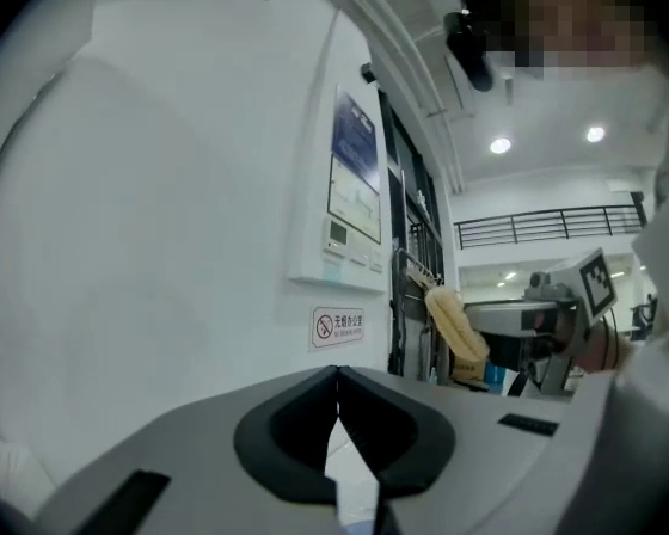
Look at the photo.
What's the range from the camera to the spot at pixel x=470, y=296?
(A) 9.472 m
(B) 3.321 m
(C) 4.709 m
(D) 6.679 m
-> (C) 4.709 m
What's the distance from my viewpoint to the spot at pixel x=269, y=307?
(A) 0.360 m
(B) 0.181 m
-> (A) 0.360 m
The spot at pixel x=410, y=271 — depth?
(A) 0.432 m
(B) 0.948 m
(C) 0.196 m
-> (B) 0.948 m
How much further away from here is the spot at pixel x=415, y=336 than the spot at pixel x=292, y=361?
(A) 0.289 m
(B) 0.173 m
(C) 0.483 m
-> (C) 0.483 m
